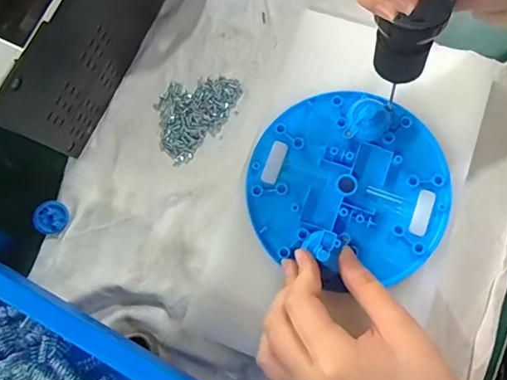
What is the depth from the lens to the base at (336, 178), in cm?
31.9
